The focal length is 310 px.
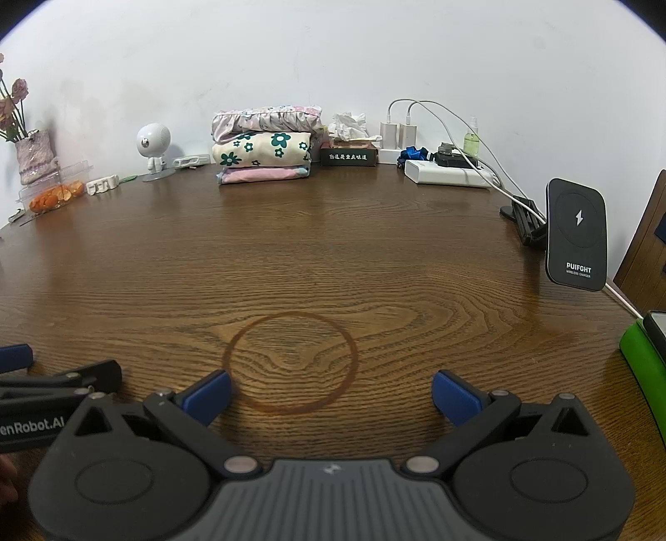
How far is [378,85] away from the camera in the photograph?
543 millimetres

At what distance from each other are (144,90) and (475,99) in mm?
790

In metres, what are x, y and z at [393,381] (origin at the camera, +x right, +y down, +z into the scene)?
(0.032, 0.044, 0.162)

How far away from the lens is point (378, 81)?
1.760 ft

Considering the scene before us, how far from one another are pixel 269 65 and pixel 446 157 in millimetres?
427

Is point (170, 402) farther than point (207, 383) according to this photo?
No

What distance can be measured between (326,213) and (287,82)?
0.426 metres

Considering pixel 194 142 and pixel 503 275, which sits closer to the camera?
pixel 503 275

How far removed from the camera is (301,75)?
0.534 metres

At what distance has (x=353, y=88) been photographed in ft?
1.803

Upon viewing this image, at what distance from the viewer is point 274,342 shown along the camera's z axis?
0.609ft

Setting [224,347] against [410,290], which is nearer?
[224,347]

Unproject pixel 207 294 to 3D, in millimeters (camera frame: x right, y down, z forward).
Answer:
(-98, -4, 225)

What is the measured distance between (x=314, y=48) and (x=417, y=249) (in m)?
0.544

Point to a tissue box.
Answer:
[350, 154]

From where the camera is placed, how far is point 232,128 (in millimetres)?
419

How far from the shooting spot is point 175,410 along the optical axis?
2.93 inches

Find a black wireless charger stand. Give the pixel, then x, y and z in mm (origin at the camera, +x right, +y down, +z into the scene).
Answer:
(577, 235), at (194, -52, 189)

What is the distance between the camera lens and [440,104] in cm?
55.1
